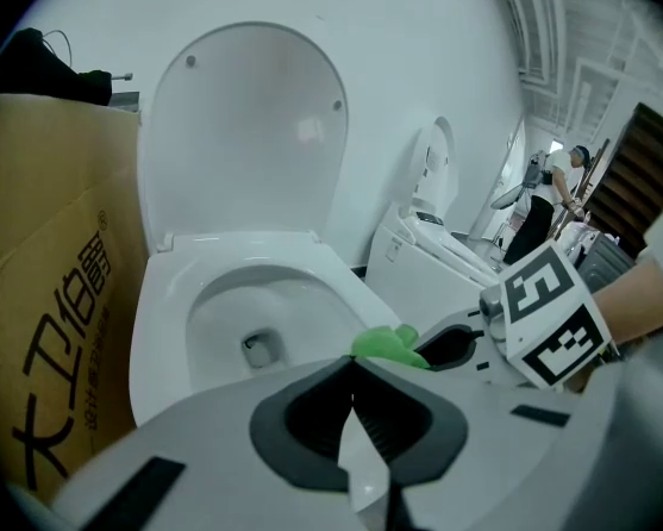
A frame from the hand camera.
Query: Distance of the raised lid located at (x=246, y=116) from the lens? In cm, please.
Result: 23.0 centimetres
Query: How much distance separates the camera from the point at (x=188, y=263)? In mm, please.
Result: 241 millimetres
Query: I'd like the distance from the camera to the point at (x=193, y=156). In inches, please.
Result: 8.6 inches
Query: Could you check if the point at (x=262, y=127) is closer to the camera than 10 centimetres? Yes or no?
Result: No
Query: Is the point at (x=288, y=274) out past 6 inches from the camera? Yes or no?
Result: Yes
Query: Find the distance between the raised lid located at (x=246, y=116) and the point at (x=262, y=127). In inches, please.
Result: 1.3 inches
